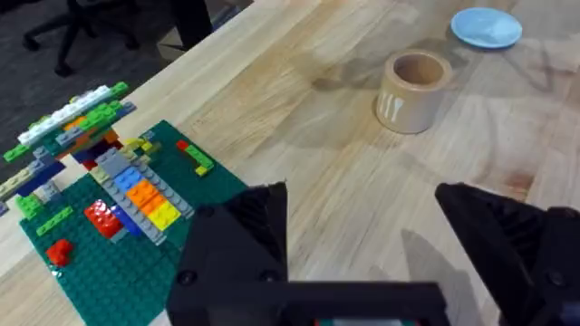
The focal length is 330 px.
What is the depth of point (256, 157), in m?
0.324
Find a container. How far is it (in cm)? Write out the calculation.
Position in the image: (414, 90)
Opposite edges: (391, 129), (427, 50)
Size in pixels = √((427 − 391)² + (129 − 50)²) = 87 px
Real size ≈ 7.9 cm
Depth = focal length × real size ÷ size in pixels = 330 × 7.9 ÷ 87 = 30.0 cm
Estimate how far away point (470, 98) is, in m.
0.349
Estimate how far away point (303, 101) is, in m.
0.362
